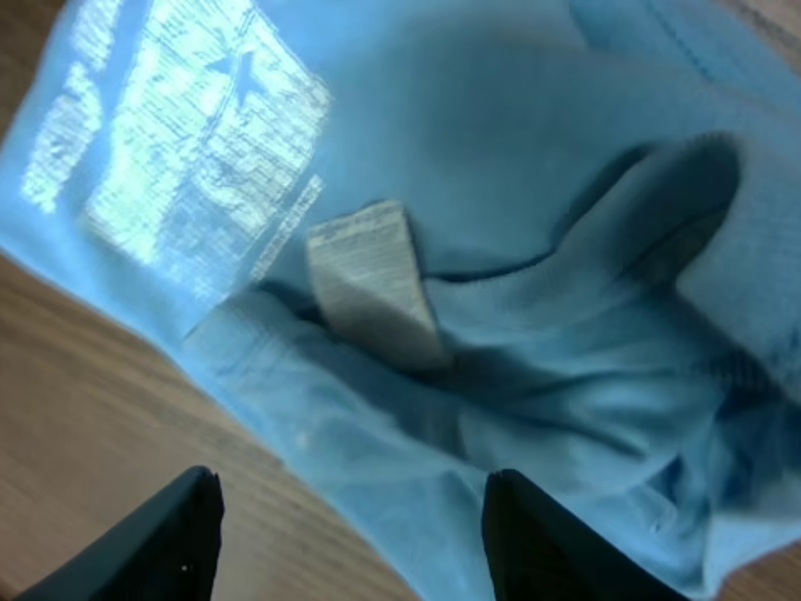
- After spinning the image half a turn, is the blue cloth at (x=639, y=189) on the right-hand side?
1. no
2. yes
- 1. no
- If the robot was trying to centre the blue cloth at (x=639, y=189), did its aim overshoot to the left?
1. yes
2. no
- 1. yes
